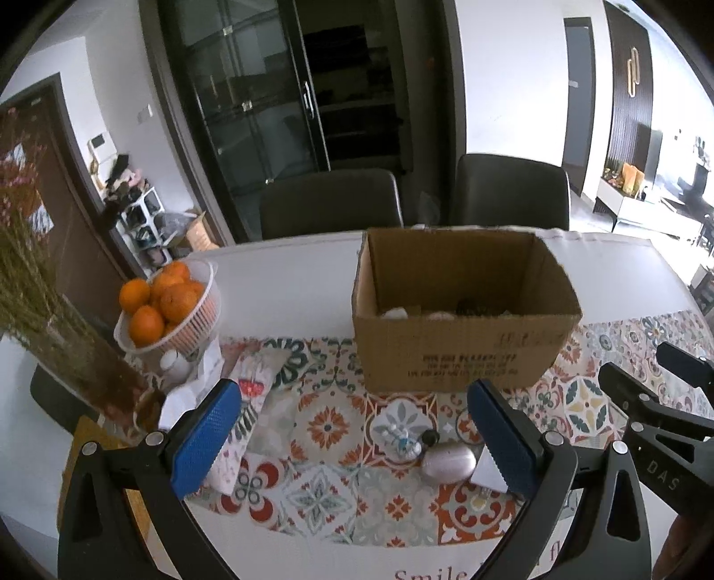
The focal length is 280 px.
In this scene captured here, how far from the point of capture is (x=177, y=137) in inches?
43.98

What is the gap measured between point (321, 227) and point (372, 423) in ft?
1.633

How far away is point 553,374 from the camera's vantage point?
31.1 centimetres

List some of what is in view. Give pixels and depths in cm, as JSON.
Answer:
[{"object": "black cap", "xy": [430, 437], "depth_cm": 29.1}]

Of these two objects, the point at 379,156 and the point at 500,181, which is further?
the point at 379,156

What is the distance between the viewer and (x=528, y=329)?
8.57 inches

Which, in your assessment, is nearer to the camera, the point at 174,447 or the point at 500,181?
the point at 174,447

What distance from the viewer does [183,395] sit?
267mm

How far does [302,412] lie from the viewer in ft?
1.134

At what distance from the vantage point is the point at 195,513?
0.245 meters

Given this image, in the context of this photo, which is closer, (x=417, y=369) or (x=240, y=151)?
(x=417, y=369)

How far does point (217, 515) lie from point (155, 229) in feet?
5.799

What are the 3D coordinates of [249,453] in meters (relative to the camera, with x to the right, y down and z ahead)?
(-0.140, 0.202, 0.310)

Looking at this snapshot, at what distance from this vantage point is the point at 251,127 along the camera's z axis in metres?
1.224

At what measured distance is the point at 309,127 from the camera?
1.209m

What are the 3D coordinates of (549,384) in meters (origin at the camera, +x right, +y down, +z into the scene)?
(0.276, 0.114, 0.304)

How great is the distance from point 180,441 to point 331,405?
30.0cm

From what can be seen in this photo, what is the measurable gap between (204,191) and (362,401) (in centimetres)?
165.9
